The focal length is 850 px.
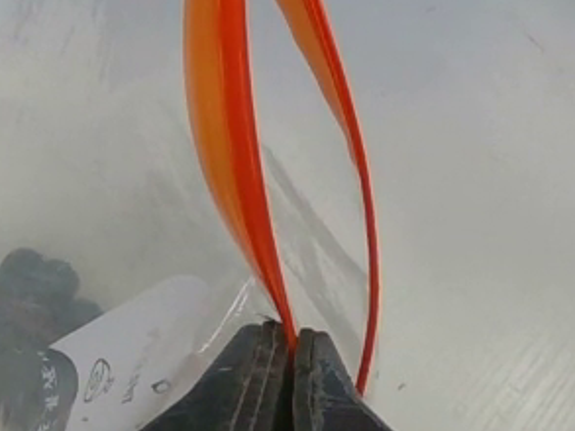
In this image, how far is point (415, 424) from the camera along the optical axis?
37.5 cm

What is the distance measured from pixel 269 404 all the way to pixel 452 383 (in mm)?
295

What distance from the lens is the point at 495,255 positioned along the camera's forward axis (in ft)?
1.399

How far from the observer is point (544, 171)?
0.460m

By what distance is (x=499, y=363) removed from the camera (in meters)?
0.399

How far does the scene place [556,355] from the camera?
408 millimetres

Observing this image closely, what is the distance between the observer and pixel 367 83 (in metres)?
0.460

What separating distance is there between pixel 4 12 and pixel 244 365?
35.2cm

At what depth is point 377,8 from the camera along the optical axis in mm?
487

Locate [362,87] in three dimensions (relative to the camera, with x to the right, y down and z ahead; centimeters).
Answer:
(4.0, -6.8, 45.8)

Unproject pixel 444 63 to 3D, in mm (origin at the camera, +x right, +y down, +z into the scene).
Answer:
(88, -85, 479)

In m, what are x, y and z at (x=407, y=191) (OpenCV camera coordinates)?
(0.061, -0.012, 0.432)

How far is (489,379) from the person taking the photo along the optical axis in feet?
1.292

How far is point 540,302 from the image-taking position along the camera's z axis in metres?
0.420

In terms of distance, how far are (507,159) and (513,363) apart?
0.116m
